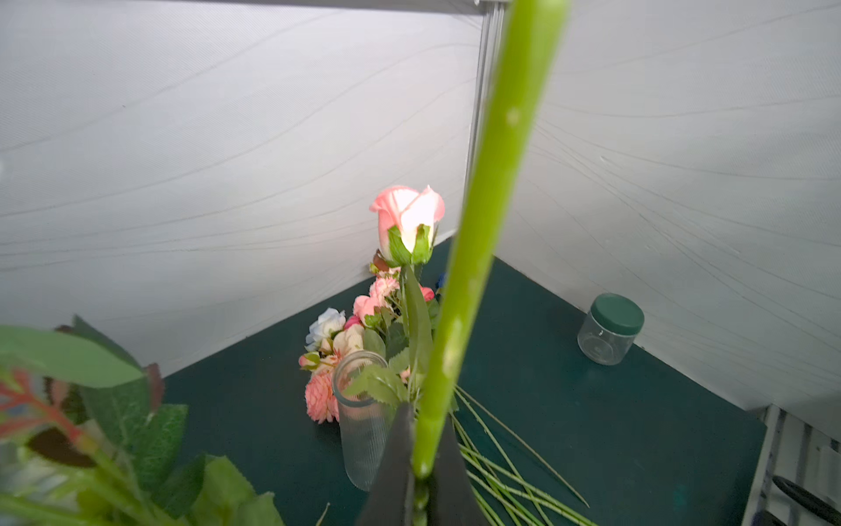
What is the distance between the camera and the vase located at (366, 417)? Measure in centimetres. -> Its depth is about 33.2 cm.
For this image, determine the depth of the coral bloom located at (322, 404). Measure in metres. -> 0.457 m.
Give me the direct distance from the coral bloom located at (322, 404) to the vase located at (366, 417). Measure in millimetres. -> approx 159 mm
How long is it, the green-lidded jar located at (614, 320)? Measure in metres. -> It's about 0.129 m long.
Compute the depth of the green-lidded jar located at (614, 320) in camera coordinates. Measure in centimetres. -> Looks like 52.5 cm.
